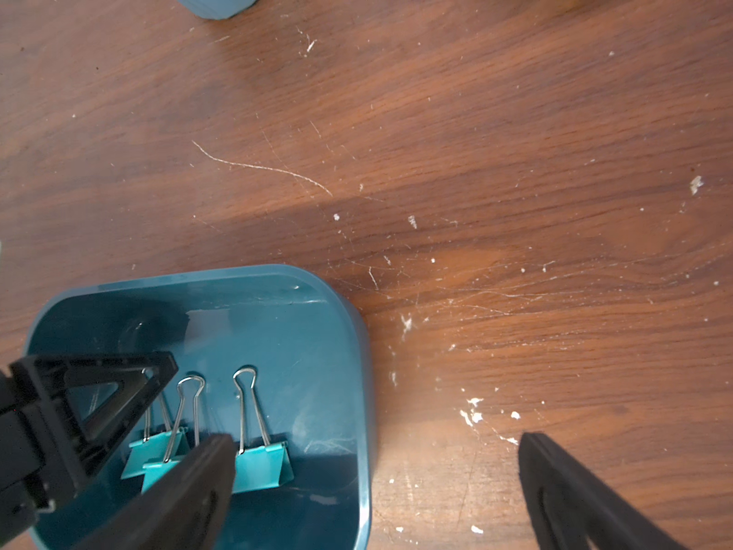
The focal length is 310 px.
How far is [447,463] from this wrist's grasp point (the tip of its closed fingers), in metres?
0.136

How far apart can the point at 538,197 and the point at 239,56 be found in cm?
26.7

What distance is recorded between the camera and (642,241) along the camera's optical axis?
193mm

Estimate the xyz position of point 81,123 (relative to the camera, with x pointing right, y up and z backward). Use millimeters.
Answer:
(-293, 145, -306)

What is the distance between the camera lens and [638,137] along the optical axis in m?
0.198

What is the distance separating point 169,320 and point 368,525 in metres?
0.216

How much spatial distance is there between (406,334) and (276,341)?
9.9 cm

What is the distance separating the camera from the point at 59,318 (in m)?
0.216

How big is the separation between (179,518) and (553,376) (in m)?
0.204

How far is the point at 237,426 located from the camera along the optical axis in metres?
0.235

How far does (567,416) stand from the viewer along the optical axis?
7.57 inches

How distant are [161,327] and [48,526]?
0.447ft

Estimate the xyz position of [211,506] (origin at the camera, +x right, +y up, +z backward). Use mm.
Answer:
(-42, -59, -82)

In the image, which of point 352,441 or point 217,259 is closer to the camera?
point 352,441

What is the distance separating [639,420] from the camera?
185 mm

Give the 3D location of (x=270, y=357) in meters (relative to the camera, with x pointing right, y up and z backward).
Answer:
(-0.074, -0.059, -0.234)

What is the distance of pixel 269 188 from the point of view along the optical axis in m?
0.250

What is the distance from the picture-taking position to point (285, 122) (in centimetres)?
25.2

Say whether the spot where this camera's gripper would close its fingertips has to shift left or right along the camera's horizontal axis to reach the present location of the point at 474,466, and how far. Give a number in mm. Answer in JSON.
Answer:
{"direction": "right", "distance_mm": 67}

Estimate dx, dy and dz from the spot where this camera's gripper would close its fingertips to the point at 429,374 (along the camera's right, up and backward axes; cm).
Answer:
(4.0, -1.2, -11.6)

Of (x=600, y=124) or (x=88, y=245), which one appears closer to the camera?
(x=600, y=124)

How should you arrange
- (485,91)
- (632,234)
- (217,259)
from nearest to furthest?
1. (632,234)
2. (485,91)
3. (217,259)

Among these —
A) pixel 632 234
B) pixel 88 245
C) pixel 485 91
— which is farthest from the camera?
pixel 88 245

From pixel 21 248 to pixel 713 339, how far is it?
57.8cm

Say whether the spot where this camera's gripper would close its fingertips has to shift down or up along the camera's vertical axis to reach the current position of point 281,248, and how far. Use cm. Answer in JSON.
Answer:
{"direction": "up", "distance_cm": 7.1}

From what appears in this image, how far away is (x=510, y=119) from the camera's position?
0.705 feet

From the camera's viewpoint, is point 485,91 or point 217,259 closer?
point 485,91
